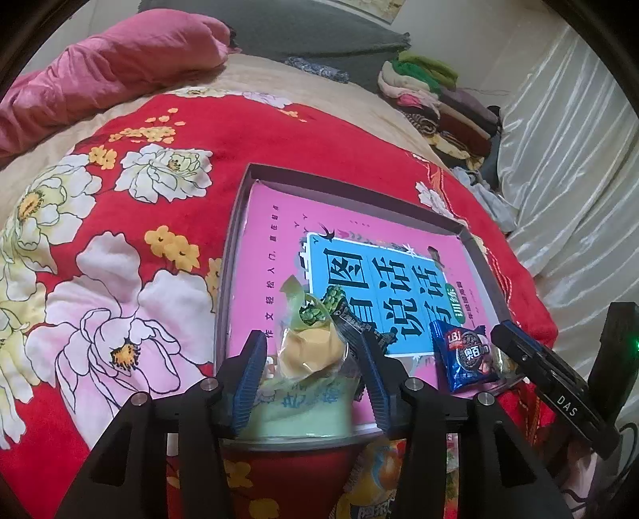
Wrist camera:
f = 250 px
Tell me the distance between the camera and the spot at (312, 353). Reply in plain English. Looking through the camera, the spot at (312, 353) is about 11.2cm away.
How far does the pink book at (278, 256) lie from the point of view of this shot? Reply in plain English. Relative to the camera, the pink book at (278, 256) sits at a depth of 19.7cm.
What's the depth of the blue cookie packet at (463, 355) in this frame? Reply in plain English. From the viewpoint of this photo, the blue cookie packet at (463, 355) is 17.2cm away.
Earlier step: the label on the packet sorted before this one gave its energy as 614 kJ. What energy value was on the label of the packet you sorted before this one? The label gave 614 kJ.
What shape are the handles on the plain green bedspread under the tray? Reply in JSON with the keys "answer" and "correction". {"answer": null, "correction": "The bedspread is red with large flowers, not plain green, and no handles are visible on it."}
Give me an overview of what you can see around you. A tray holding a pink printed item with a blue panel of large characters rests on a red flowered bedspread, with snack packets lying on it. Behind it are a pink pillow or bedding and a pile of folded clothes, and a shiny pale curtain hangs on the right. Your black gripper jaws reach in from the bottom of the view.
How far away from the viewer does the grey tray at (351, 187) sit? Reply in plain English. From where the picture was taken, the grey tray at (351, 187) is about 25.4cm away.
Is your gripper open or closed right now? Open, jaws apart
